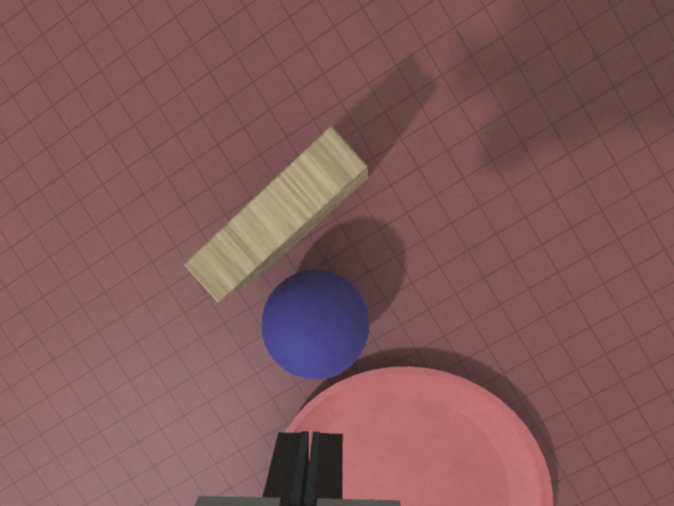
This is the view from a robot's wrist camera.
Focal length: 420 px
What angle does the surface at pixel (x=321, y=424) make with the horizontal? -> ~16 deg
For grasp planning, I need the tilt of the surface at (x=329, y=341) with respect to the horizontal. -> ~22 deg
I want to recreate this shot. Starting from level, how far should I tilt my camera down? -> ~83 deg
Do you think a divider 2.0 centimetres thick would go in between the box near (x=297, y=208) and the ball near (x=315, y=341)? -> No
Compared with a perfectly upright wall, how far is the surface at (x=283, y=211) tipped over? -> ~90 deg
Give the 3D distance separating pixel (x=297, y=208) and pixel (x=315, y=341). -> ~6.2 centimetres
